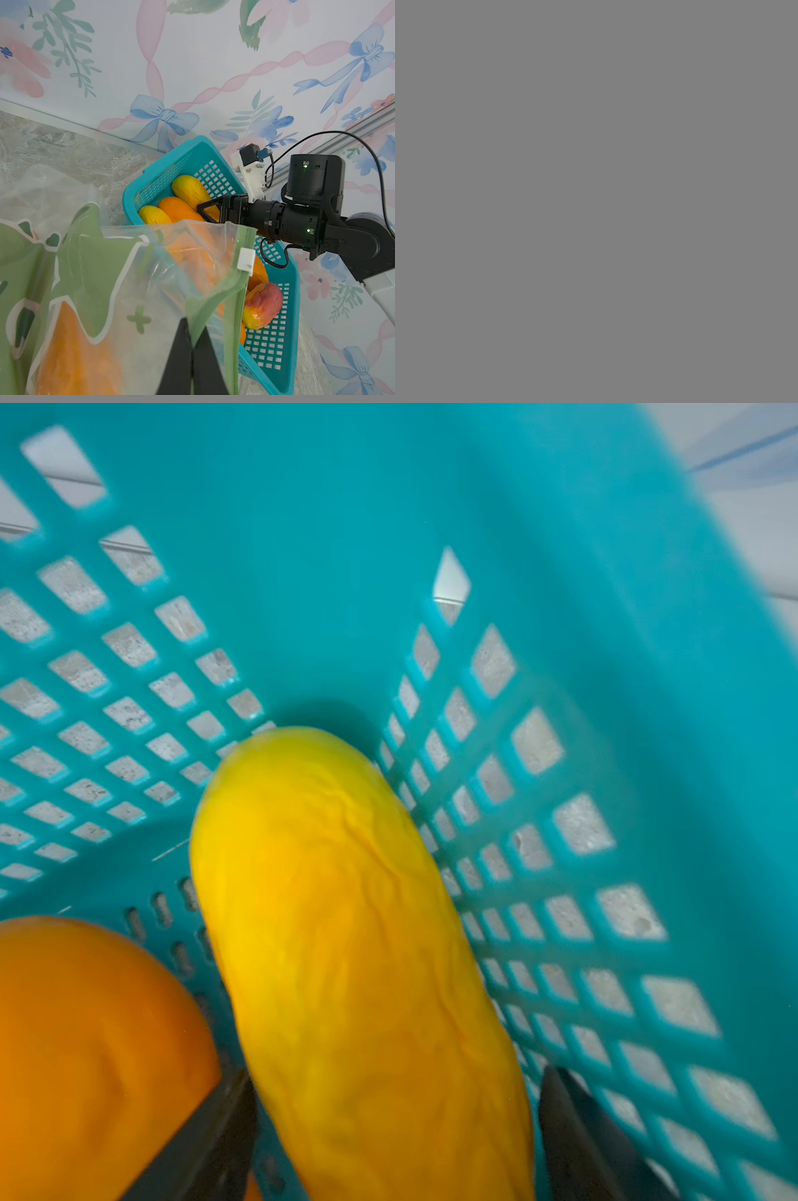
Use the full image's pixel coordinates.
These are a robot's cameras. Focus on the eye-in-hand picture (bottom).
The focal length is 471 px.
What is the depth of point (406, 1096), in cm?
8.4
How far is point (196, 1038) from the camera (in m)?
0.11
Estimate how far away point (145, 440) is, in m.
0.07
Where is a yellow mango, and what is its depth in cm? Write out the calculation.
Pixel: (342, 914)
Opposite edges: (244, 1052), (473, 956)
Apparent span = √((473 - 244)² + (1052 - 956)²) = 248 px
Real span ≈ 4.8 cm
Depth = focal length × real span / apparent span = 471 × 4.8 / 248 = 9.1 cm
